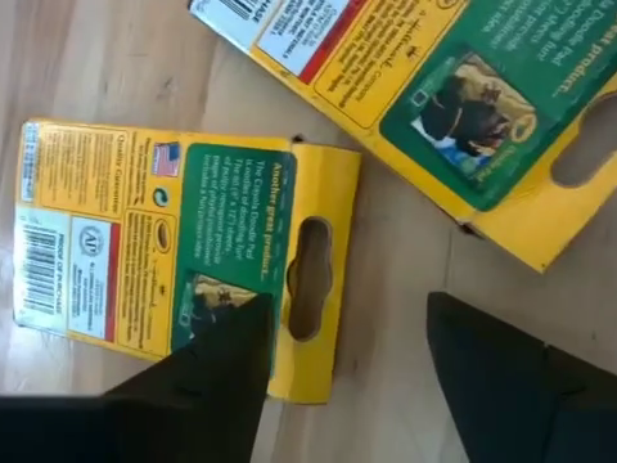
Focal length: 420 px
Prompt: Give the end-effector-frame move to the yellow box at column 163, row 214, all three parts. In cm, please.
Response: left: 5.4, up: 2.0 and forward: 2.0

